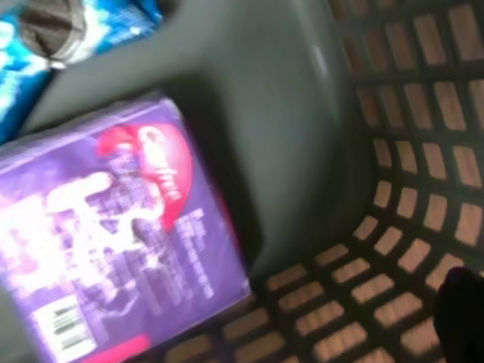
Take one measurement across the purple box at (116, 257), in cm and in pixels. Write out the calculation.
Physical size ≈ 12.6 cm
Opposite edges: (53, 130), (159, 343)
Apparent size = √((159 - 53)² + (343 - 130)²) = 238 px
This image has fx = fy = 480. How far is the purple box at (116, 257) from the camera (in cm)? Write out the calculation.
Depth = focal length × physical size / apparent size = 480 × 12.6 / 238 = 25.4 cm
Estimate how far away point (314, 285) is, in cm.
28.0
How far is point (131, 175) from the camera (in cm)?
24.4
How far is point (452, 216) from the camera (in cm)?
25.7
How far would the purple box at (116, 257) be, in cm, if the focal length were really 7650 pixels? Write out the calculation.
Depth = focal length × physical size / apparent size = 7650 × 12.6 / 238 = 405.0 cm
